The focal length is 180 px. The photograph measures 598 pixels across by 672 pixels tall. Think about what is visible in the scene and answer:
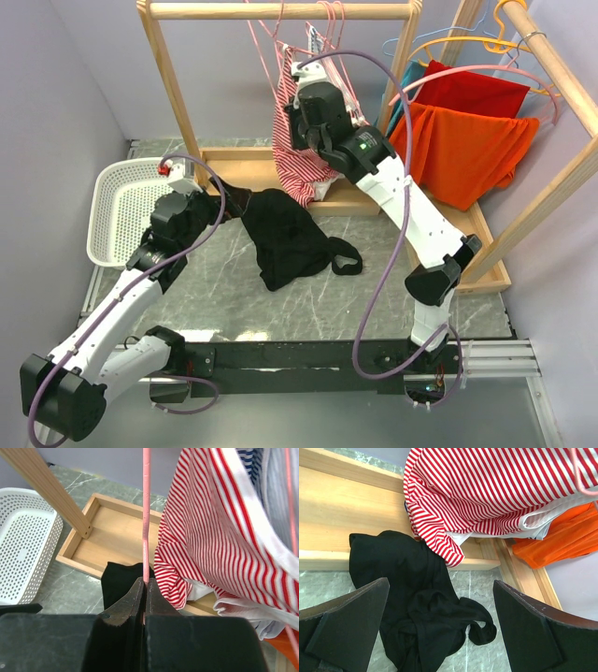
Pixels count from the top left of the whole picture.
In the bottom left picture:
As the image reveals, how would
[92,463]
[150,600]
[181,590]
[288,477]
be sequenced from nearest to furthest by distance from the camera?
1. [150,600]
2. [288,477]
3. [181,590]
4. [92,463]

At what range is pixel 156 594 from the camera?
0.105m

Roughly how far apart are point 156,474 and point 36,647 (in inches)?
22.75

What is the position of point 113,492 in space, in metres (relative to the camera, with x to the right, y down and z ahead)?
(-0.135, -0.228, 0.626)

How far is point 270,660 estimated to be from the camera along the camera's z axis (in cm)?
45.3

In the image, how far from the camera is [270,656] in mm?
455

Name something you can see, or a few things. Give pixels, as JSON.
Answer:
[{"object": "bare pink hanger", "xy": [146, 518]}]

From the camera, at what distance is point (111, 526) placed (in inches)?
22.88

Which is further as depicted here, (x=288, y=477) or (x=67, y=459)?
(x=67, y=459)

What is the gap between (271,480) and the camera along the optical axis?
0.770 feet

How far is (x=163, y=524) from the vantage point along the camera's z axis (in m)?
0.453

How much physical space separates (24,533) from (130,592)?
63.7cm

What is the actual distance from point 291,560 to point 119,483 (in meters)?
0.606

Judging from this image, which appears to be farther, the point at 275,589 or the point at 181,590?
the point at 181,590

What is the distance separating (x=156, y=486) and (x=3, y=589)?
558mm

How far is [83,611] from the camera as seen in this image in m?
0.509

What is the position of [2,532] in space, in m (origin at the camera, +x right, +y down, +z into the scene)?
(-0.488, -0.087, 0.589)

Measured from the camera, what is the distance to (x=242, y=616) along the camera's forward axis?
0.797 feet
